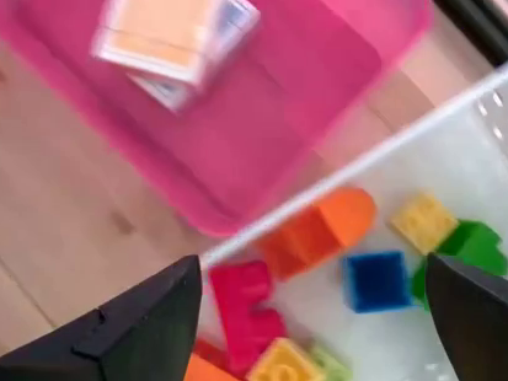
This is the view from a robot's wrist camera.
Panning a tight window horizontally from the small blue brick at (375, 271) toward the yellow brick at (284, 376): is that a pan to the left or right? left
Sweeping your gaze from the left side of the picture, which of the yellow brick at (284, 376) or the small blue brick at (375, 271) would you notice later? the small blue brick
